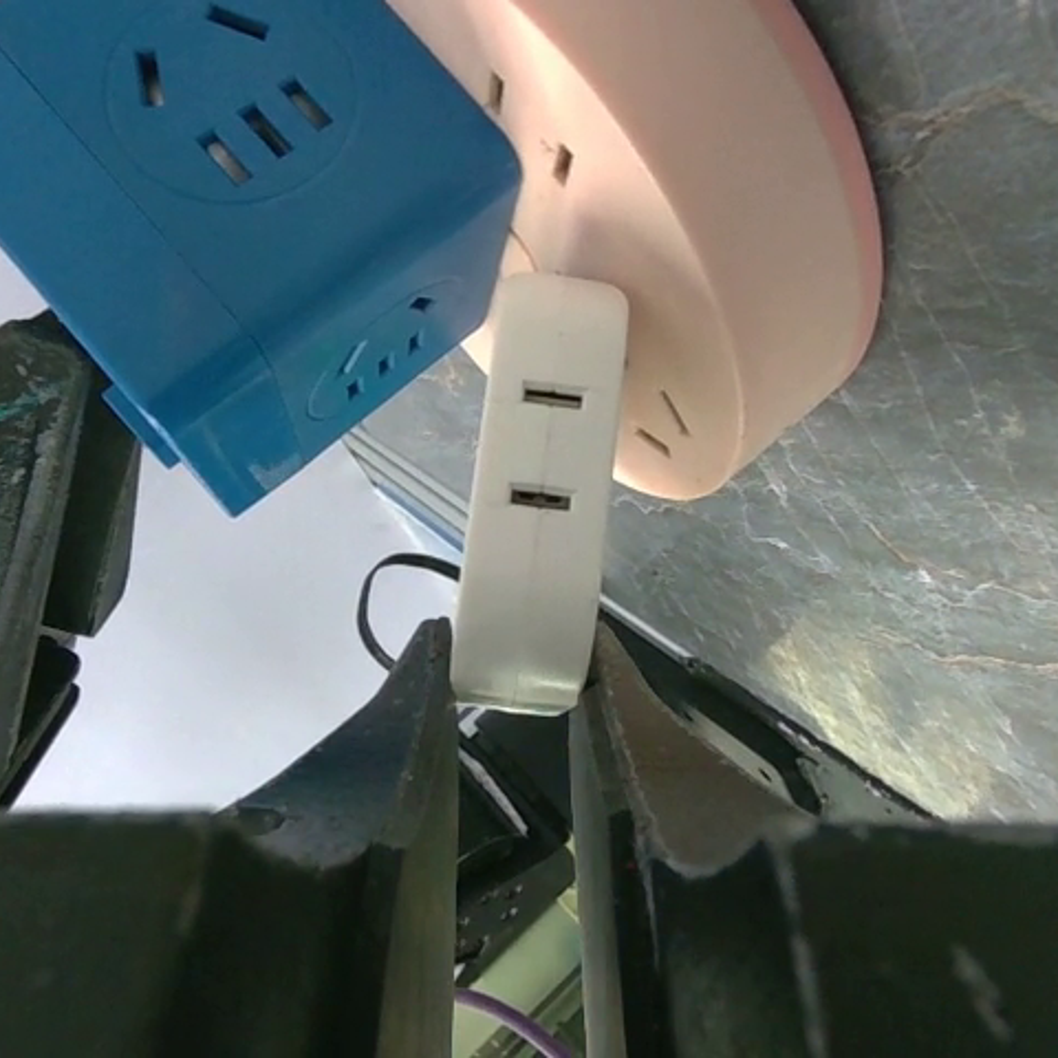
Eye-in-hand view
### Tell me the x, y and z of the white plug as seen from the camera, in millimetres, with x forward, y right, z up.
(124, 4, 22)

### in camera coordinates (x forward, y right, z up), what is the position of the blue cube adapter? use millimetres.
(122, -39, 47)

